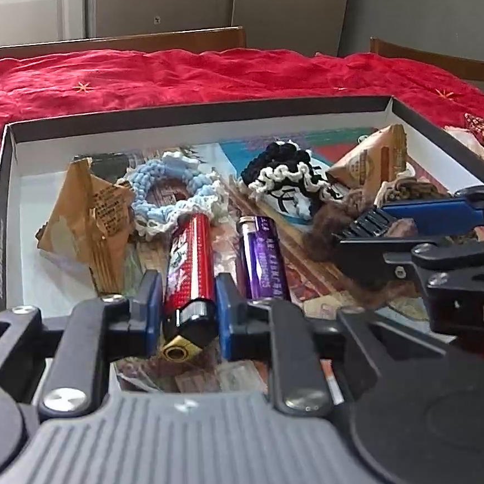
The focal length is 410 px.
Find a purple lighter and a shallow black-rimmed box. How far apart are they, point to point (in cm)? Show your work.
Purple lighter: pixel (261, 278), depth ≈ 18.4 cm
Shallow black-rimmed box: pixel (39, 150), depth ≈ 25.5 cm
Gap in the image plane ≈ 14.5 cm
Depth gap = 25.5 - 18.4 = 7.1 cm
Distance = √(gap in the image plane² + depth gap²) = √(14.5² + 7.1²) = 16.1 cm
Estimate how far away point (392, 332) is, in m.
0.082
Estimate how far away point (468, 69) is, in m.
0.714
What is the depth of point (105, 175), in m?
0.258
